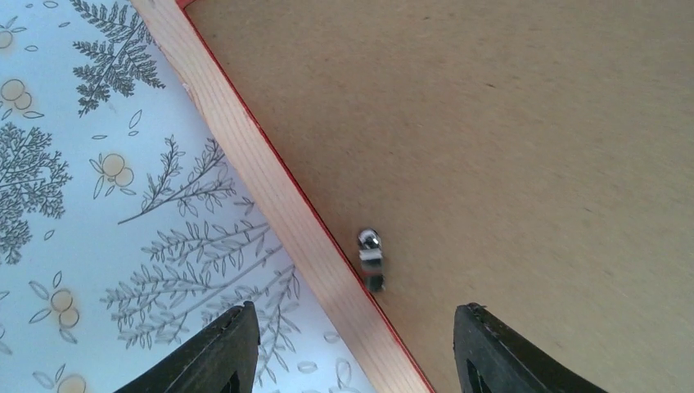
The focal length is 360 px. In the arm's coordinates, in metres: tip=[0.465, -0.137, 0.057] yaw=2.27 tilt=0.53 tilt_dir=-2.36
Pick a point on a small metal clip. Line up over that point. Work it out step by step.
Small metal clip: at (370, 258)
Spot straight below the gripper: (359, 302)
Error right in the image ~ 0.004 m
Error up in the image ~ 0.015 m
Image right, in the arm's axes = (cos(yaw), sin(yaw)) = (cos(2.27), sin(2.27)) = (-0.644, 0.765)
Image up, in the arm's axes = (-sin(yaw), cos(yaw)) = (-0.765, -0.644)
Move = error right * image right + error up * image up = 0.004 * (-0.644, 0.765) + 0.015 * (-0.765, -0.644) = (-0.014, -0.007) m
Goal = tip + move = (0.465, -0.137) + (-0.014, -0.007) = (0.451, -0.144) m
Distance to move = sqrt((-0.014)**2 + (-0.007)**2) = 0.016 m
Lined up before the move (within 0.02 m)? 0.016 < 0.02, so yes
